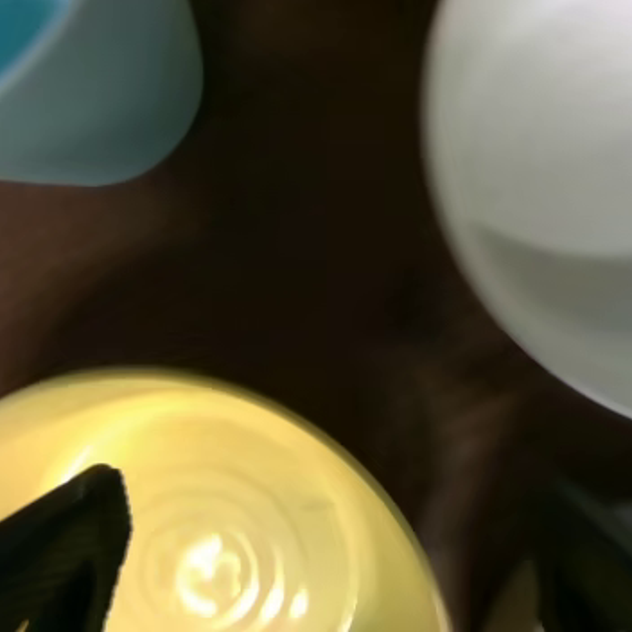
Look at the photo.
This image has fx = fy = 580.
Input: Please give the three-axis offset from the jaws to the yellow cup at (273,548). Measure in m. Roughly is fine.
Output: 0.01 m left, 0.05 m down and 0.04 m forward.
